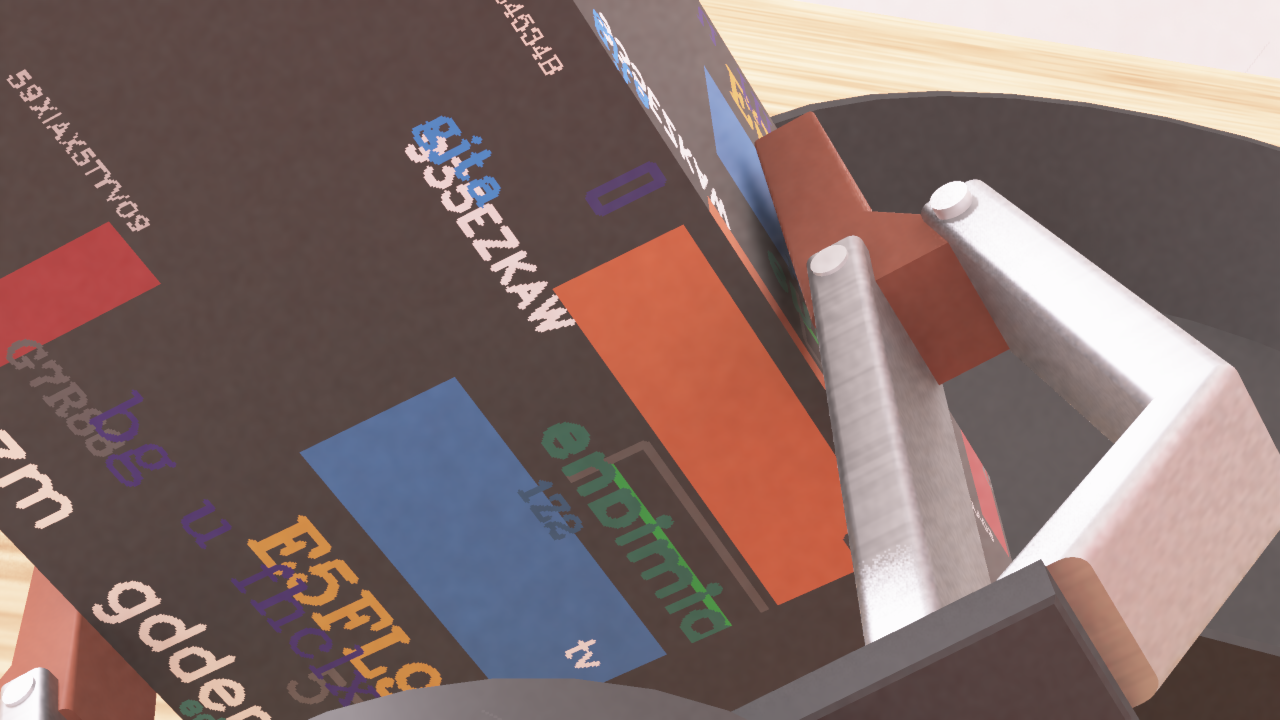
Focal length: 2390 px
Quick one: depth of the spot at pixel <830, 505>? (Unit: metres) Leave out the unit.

0.30

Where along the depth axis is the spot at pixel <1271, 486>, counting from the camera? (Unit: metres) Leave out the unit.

0.23

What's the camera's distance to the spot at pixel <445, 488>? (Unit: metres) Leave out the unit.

0.29

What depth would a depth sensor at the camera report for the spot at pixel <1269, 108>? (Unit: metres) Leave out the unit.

0.76

